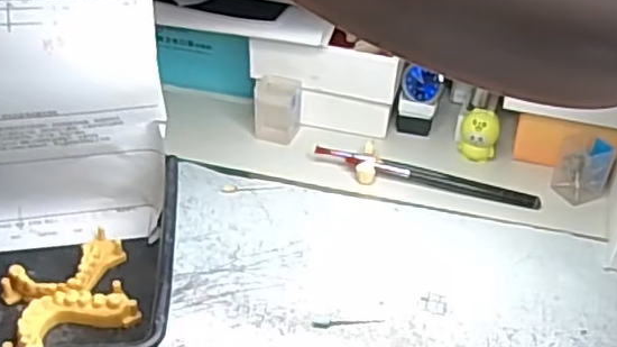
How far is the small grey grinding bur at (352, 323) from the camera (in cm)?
46.5
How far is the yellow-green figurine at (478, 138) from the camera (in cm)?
62.2
